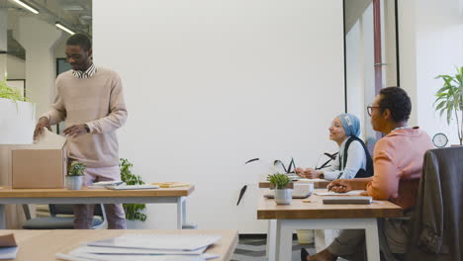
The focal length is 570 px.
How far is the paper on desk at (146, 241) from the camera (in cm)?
125.1
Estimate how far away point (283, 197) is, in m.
2.383
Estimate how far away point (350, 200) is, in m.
2.355
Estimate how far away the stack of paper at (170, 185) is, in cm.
337.5
